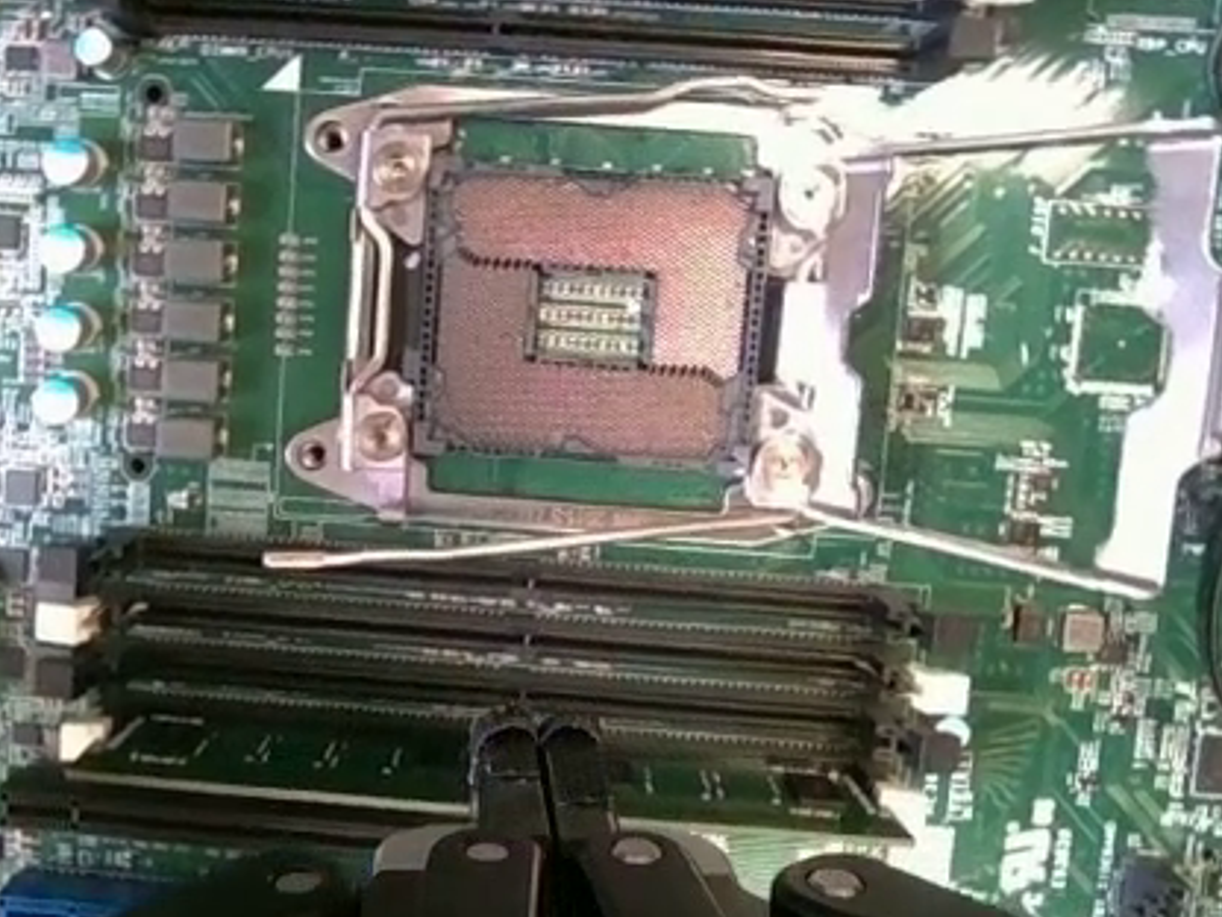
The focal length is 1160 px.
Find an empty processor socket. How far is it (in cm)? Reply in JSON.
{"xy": [586, 313], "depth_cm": 20.2}
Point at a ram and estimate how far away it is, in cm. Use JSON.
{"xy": [345, 753], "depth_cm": 19.8}
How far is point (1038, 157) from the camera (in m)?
0.196
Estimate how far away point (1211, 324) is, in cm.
14.0
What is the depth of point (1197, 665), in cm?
20.4
